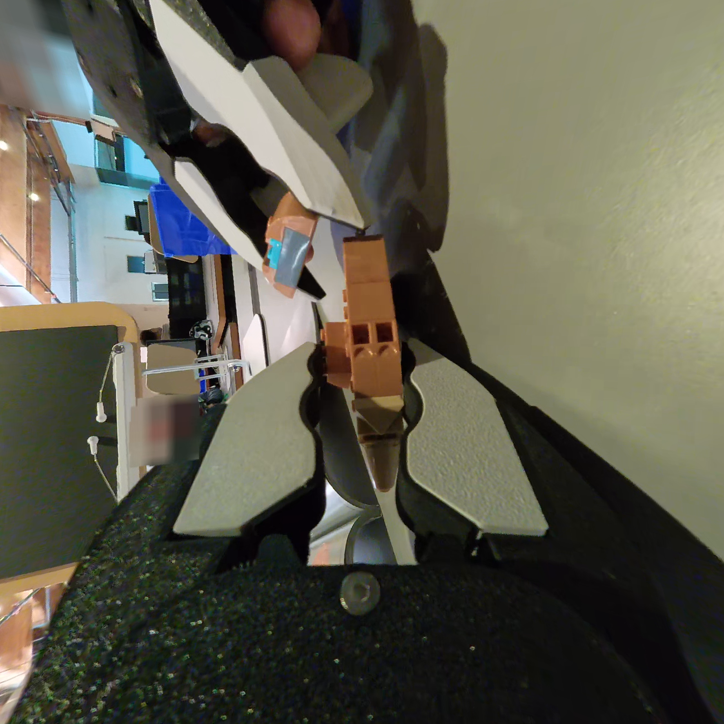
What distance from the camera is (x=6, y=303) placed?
11.833ft

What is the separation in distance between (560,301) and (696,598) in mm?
71

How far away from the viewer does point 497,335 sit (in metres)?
0.108

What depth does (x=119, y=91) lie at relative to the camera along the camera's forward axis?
142mm

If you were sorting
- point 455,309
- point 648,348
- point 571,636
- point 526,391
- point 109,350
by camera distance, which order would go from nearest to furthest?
1. point 571,636
2. point 648,348
3. point 526,391
4. point 455,309
5. point 109,350

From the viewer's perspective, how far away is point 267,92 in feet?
0.329

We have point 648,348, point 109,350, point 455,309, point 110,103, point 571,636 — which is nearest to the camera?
point 571,636

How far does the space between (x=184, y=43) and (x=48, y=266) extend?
262.86 inches

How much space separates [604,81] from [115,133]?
6.615 m

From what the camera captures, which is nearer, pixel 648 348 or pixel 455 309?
pixel 648 348

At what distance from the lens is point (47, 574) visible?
0.369 m

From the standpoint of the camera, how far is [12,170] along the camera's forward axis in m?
4.772

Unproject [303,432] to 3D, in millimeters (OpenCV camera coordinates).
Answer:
(-15, 18, 84)

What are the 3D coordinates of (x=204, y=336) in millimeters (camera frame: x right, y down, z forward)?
(-976, -155, 2052)

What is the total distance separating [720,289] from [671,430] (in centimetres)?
2.9

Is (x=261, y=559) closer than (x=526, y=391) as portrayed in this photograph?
Yes

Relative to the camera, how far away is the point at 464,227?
4.66 inches

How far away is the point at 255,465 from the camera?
75mm

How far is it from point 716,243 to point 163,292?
383.1cm

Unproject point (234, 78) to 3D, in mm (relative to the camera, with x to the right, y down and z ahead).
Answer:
(-39, -85, 101)

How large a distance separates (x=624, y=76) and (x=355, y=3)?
167 mm

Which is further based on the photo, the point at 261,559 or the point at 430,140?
the point at 430,140

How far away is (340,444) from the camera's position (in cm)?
21.6
